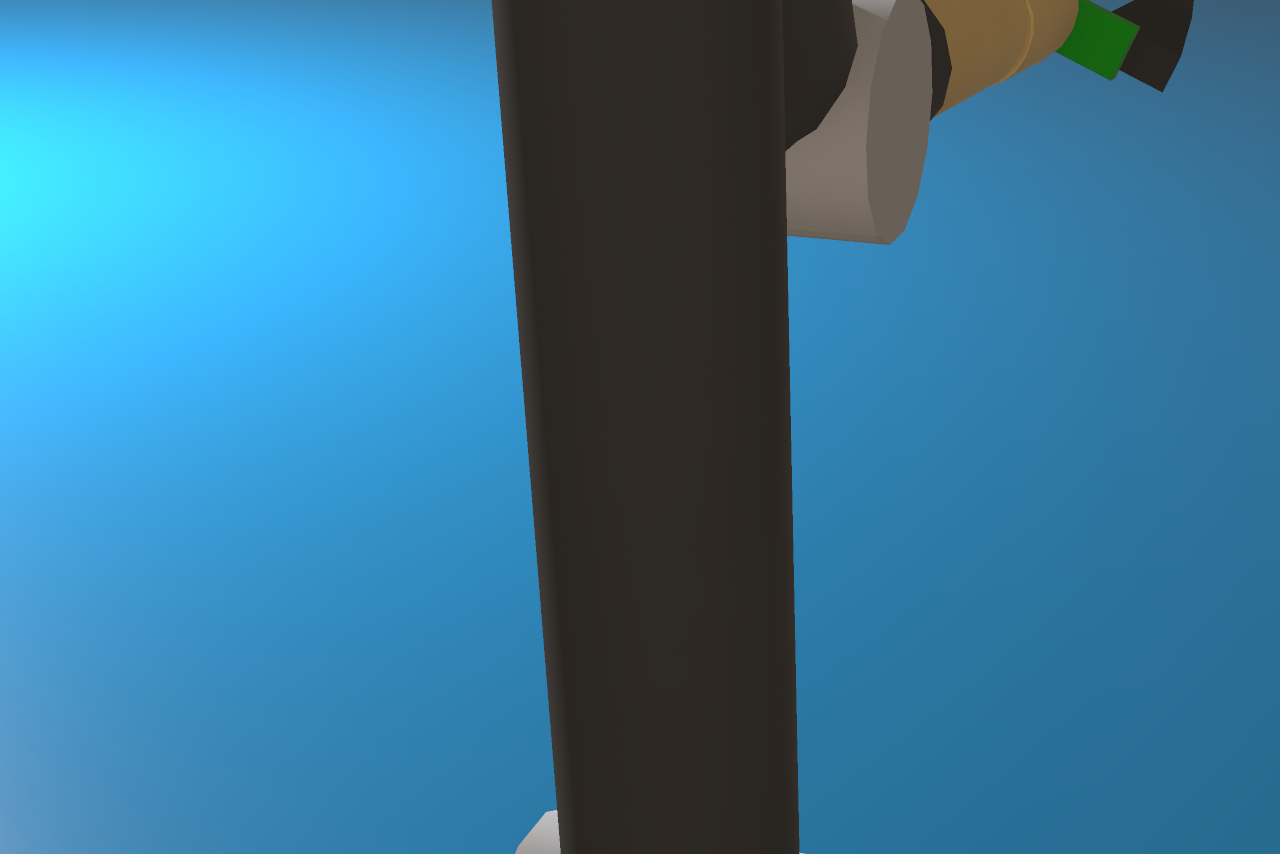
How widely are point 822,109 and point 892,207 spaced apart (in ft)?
0.149

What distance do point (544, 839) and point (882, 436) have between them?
67.7 cm

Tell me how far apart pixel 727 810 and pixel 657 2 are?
0.164m

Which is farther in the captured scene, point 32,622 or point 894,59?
point 32,622

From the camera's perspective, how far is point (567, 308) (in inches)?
14.76

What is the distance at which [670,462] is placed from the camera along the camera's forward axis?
1.256ft

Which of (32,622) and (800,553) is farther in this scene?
(800,553)

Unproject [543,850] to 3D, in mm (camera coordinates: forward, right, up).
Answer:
(461, -21, -93)

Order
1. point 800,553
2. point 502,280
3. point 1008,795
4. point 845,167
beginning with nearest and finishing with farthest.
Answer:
point 845,167
point 1008,795
point 800,553
point 502,280

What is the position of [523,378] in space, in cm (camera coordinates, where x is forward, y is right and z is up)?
(39.5, -2.2, 0.9)

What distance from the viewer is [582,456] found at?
1.270ft

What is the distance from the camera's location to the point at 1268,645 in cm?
88.2

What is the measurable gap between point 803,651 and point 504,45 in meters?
0.550

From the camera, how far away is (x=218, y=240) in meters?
1.505

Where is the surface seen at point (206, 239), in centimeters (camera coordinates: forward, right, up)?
(150.8, -31.0, 13.4)

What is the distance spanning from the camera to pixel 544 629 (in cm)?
41.9

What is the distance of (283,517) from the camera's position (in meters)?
1.024

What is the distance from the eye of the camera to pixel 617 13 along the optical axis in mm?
347

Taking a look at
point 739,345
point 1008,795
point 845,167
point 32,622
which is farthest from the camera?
point 32,622

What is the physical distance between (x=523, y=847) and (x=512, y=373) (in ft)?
2.533

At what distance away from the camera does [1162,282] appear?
138.0 cm

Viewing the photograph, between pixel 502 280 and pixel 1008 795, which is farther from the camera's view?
pixel 502 280

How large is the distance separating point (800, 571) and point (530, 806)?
0.233m
